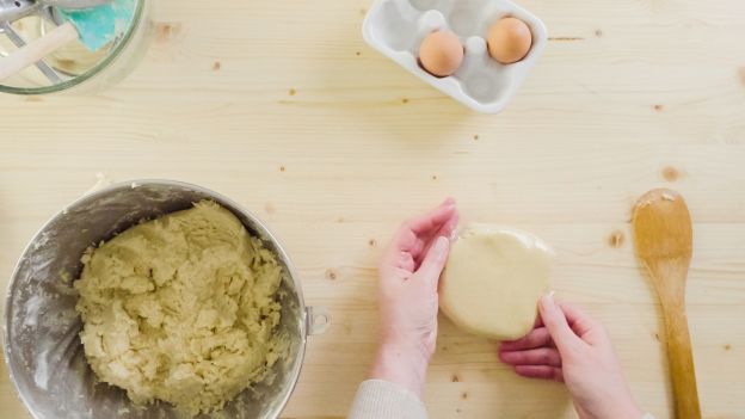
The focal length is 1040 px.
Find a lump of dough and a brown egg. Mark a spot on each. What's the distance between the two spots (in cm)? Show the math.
Lump of dough: pixel (494, 281), depth ≈ 106.6 cm
Brown egg: pixel (509, 41), depth ≈ 102.9 cm
Offset across the image ≈ 24.1 cm
Depth offset = 106.6 - 102.9 = 3.7 cm
Straight-line distance = √(offset across the image² + depth offset²) = √(24.1² + 3.7²) = 24.4 cm
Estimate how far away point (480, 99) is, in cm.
108.2
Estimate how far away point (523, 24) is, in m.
1.04
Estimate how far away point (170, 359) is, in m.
1.01
